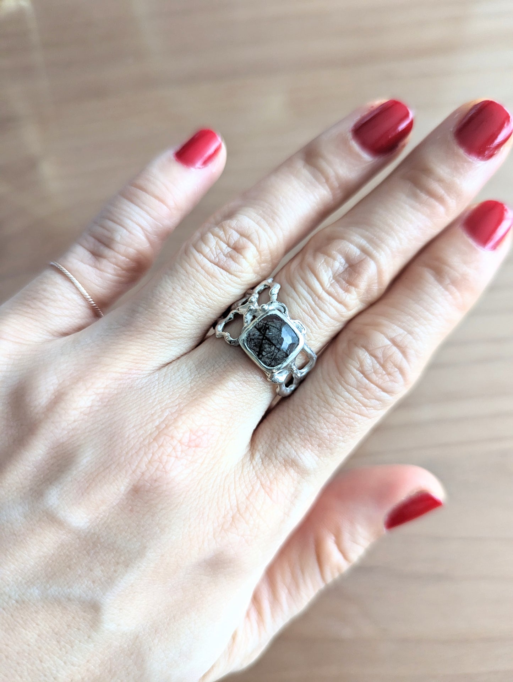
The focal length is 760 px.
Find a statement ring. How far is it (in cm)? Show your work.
Pixel: (270, 337)
Opposite edges: (244, 295), (299, 382)
Span in the image = sqrt((299 - 244)^2 + (382 - 295)^2) = 103 px
Real span ≈ 2.1 cm
Distance from the camera = focal length * real span / span in the image = 760 * 2.1 / 103 = 15.5 cm
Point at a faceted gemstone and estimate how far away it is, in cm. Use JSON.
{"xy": [272, 340], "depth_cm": 15.6}
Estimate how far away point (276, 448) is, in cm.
16.4
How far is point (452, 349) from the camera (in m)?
0.197
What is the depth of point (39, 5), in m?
0.213
